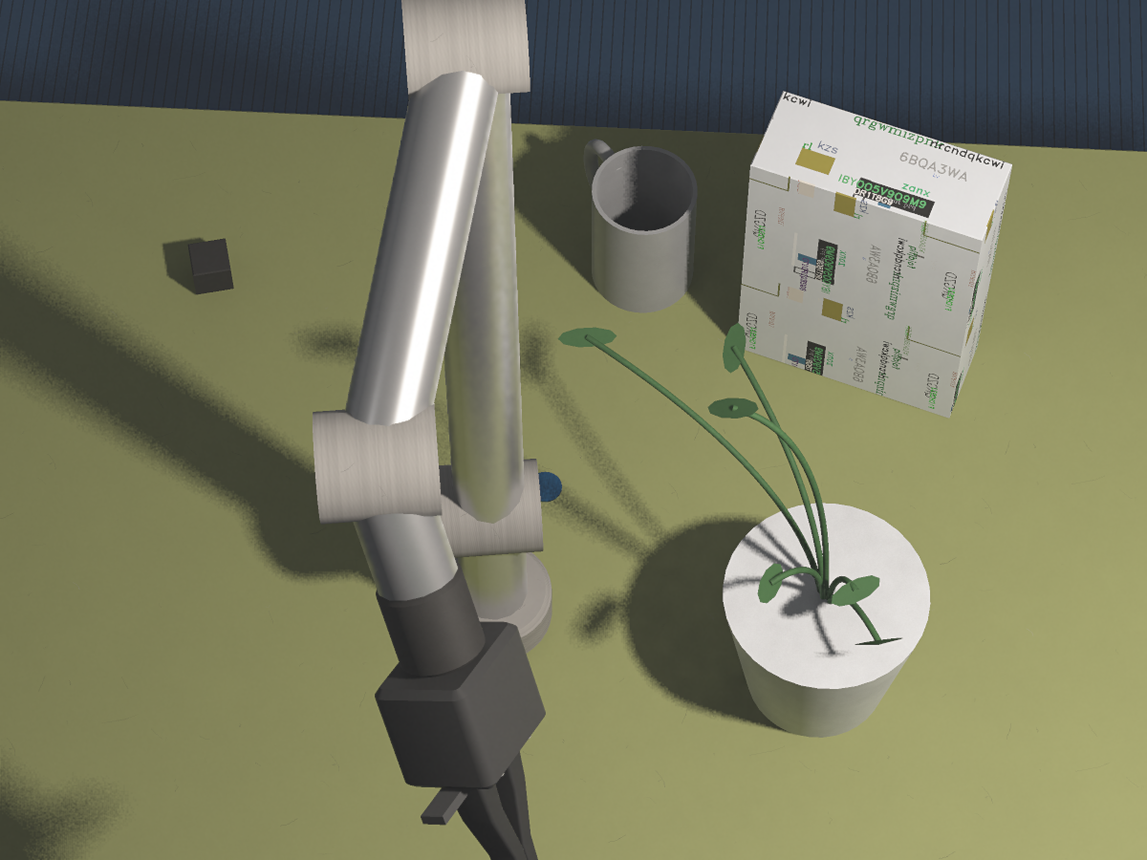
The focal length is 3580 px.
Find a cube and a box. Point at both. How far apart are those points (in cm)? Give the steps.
Cube: at (210, 266), depth ≈ 245.0 cm
Box: at (869, 252), depth ≈ 228.3 cm
Gap in the image plane ≈ 43.7 cm
Depth gap = 245.0 - 228.3 = 16.7 cm
Distance = √(gap in the image plane² + depth gap²) = √(43.7² + 16.7²) = 46.8 cm
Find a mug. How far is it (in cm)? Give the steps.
Position in the image: (640, 225)
Edges: (640, 146), (640, 311)
Apparent span = 311 - 146 = 165 px
True span ≈ 11.8 cm
Distance from the camera = focal length · true span / apparent span = 3580 · 11.8 / 165 = 256.0 cm
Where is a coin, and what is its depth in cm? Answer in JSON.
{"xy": [549, 486], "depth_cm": 239.4}
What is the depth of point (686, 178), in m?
2.41
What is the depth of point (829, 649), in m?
2.21
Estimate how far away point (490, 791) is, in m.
1.91
